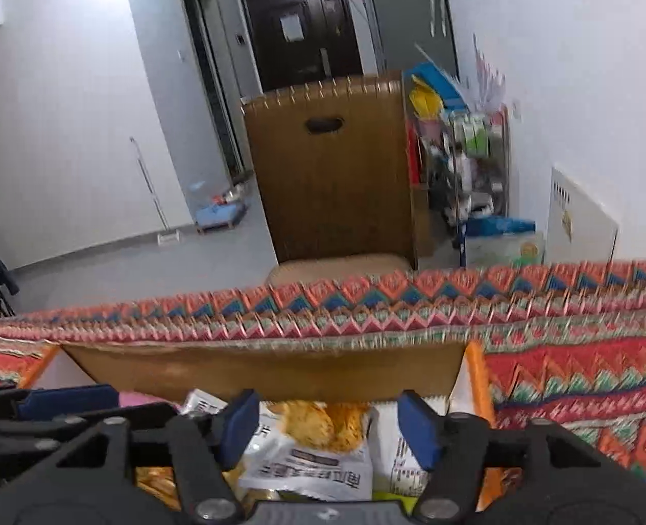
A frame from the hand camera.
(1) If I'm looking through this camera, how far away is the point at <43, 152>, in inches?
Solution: 95.3 inches
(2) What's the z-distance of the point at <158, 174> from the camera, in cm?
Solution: 248.3 centimeters
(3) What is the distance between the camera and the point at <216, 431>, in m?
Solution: 0.087 meters
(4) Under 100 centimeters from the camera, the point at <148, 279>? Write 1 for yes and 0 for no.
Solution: 0
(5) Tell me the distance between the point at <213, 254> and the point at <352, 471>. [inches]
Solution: 88.9 inches
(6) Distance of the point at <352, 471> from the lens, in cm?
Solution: 16.1 centimeters
